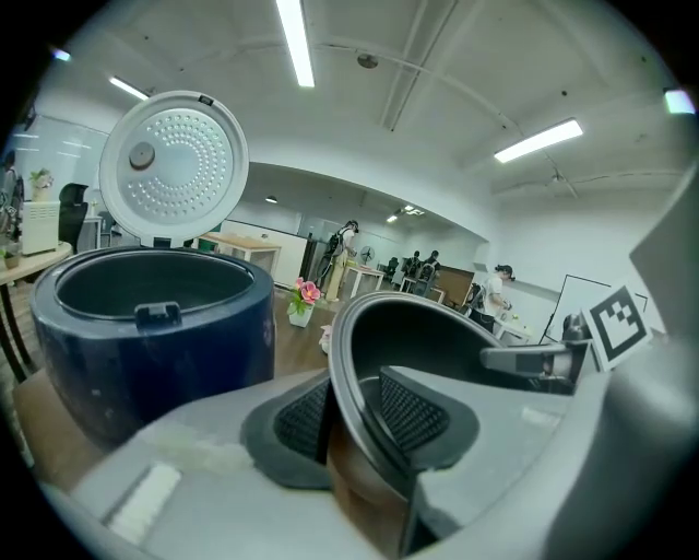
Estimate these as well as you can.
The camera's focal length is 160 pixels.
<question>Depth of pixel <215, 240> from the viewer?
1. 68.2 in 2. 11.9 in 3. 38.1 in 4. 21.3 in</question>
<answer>1</answer>
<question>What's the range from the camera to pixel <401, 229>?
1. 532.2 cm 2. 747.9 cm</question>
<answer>1</answer>
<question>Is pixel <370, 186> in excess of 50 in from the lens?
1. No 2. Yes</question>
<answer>2</answer>
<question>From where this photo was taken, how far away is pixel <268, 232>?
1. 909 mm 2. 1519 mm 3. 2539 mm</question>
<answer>3</answer>
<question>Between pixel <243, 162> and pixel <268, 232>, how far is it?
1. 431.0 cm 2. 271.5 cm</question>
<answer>2</answer>
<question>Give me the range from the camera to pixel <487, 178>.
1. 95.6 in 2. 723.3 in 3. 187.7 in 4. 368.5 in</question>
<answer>1</answer>
